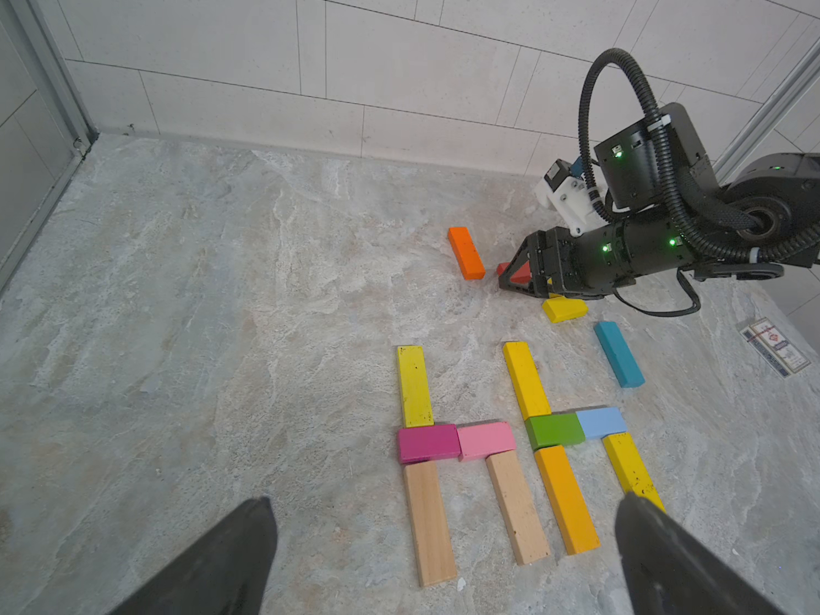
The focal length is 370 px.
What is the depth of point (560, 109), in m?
0.64
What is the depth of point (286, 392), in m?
0.36
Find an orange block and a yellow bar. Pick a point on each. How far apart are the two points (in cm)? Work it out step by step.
Orange block: pixel (471, 267), depth: about 50.8 cm
Yellow bar: pixel (409, 354), depth: about 40.3 cm
Offset in the image plane: about 12.3 cm
Depth offset = 50.8 - 40.3 = 10.5 cm
Total distance = sqrt(offset in the image plane^2 + depth offset^2) = sqrt(12.3^2 + 10.5^2) = 16.2 cm
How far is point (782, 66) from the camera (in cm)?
66.5
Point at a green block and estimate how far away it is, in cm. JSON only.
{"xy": [552, 430], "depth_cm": 39.7}
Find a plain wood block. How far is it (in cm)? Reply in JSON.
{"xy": [526, 535], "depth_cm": 32.9}
